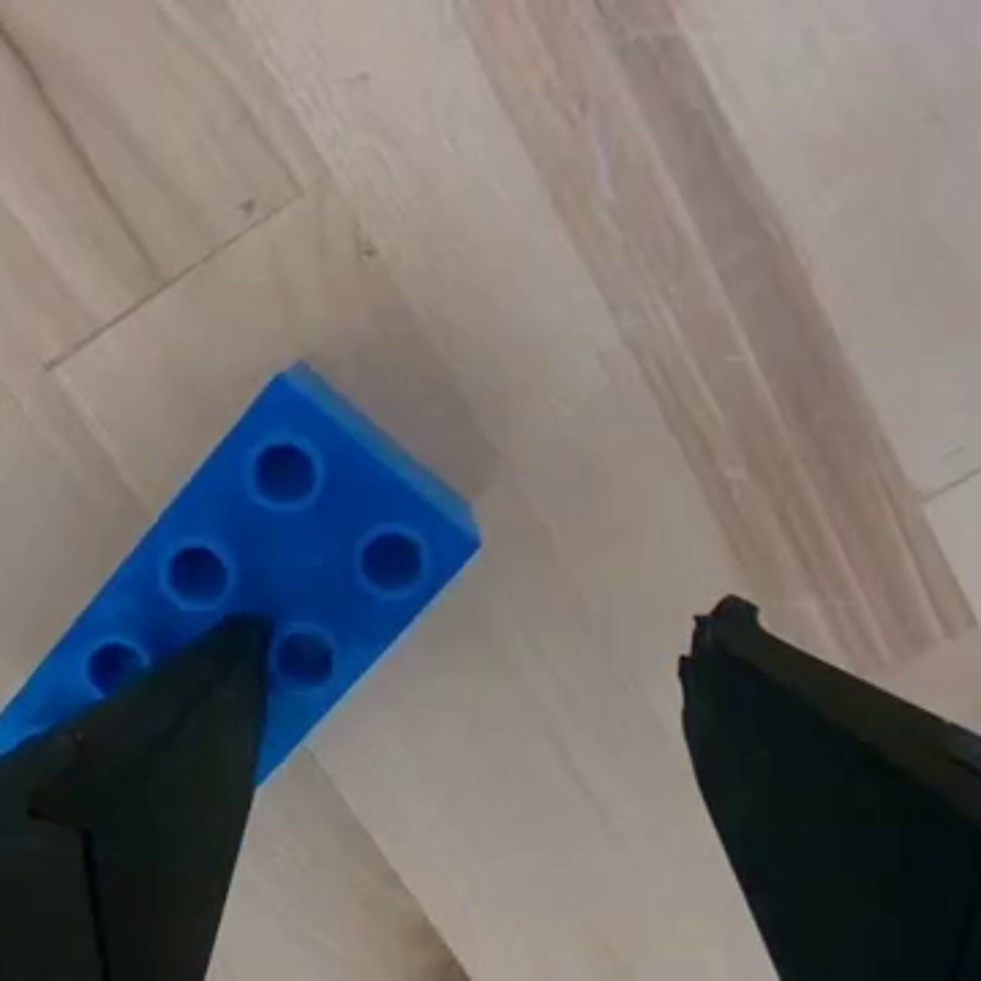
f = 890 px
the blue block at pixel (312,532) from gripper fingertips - 2.4 centimeters
